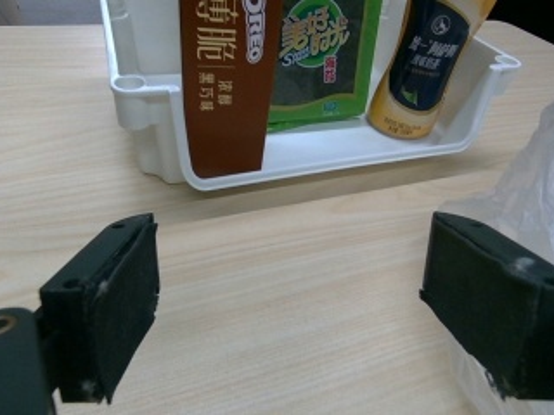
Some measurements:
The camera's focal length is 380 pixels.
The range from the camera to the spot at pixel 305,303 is 0.21 meters.
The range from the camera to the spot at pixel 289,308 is 0.21 meters.
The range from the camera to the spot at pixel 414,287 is 0.23 meters.
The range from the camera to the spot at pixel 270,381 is 0.18 meters.
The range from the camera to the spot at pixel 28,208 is 0.23 meters.
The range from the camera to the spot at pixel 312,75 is 0.30 meters.
